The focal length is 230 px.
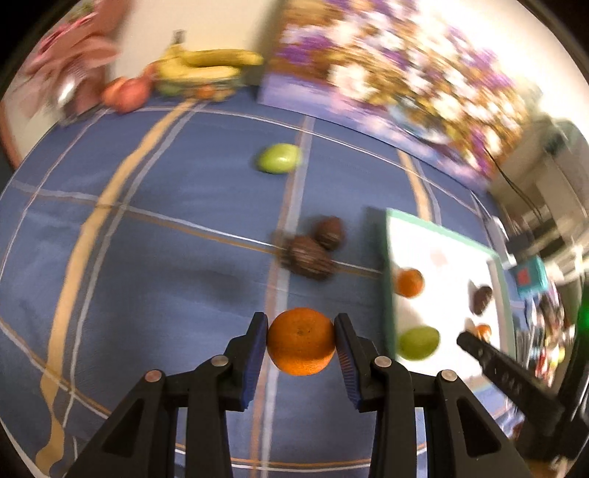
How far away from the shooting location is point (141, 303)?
0.169 meters

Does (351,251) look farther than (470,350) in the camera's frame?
Yes

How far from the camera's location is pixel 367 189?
304 millimetres

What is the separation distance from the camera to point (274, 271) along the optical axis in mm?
218

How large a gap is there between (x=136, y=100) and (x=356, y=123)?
0.425 meters

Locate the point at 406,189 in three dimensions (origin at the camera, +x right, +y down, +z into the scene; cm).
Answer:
(18.0, -11.3, 32.9)

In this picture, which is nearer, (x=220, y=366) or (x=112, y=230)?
(x=220, y=366)

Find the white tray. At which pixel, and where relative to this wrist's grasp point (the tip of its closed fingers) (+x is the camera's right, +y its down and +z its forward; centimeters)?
[442, 243], offset (22.7, -5.9, 17.2)

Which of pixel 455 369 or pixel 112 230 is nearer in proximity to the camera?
pixel 112 230

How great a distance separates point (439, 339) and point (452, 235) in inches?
6.99

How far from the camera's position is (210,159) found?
0.258 metres

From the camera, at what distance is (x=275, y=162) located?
0.253m

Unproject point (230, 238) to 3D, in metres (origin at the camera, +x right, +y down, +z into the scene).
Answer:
(-0.068, -0.021, 0.220)

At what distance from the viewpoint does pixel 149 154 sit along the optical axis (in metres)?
0.238

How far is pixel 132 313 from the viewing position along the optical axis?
0.162 metres

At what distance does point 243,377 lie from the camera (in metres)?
0.068

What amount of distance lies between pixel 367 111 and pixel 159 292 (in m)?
0.436

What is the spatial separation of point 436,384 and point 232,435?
0.169 m
